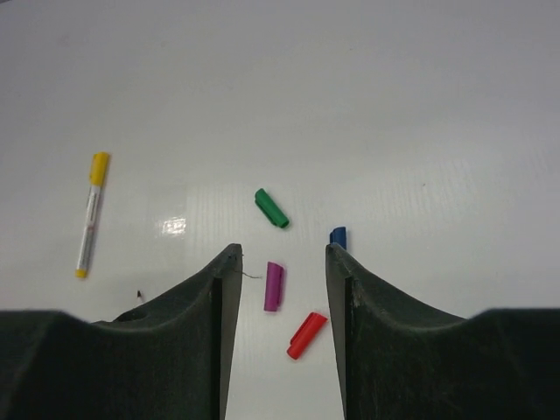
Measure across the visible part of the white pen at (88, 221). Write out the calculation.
Real size ≈ 13.9 cm
Opposite edges: (79, 277), (101, 152)
Size in pixels = √((101 - 79)² + (277 - 152)²) = 127 px
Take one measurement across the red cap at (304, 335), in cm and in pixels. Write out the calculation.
Real size ≈ 4.0 cm
Opposite edges: (290, 355), (320, 314)
Size in pixels = √((320 - 290)² + (355 - 314)²) = 51 px
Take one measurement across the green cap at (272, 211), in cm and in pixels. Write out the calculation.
Real size ≈ 4.2 cm
Opposite edges: (256, 192), (285, 227)
Size in pixels = √((285 - 256)² + (227 - 192)²) = 45 px
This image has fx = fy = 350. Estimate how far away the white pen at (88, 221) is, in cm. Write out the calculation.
Depth = focal length · real size / size in pixels = 350 · 13.9 / 127 = 38.3 cm
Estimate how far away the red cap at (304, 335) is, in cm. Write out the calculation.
Depth = focal length · real size / size in pixels = 350 · 4.0 / 51 = 27.5 cm
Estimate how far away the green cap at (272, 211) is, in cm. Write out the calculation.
Depth = focal length · real size / size in pixels = 350 · 4.2 / 45 = 32.7 cm
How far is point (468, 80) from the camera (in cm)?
30.9
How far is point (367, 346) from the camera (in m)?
0.070
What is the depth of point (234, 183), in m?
0.340
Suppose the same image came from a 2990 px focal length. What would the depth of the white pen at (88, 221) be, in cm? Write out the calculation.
Depth = focal length · real size / size in pixels = 2990 · 13.9 / 127 = 327.3 cm
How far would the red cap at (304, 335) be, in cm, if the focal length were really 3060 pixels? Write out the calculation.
Depth = focal length · real size / size in pixels = 3060 · 4.0 / 51 = 240.0 cm
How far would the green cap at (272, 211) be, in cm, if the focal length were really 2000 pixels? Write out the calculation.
Depth = focal length · real size / size in pixels = 2000 · 4.2 / 45 = 186.7 cm
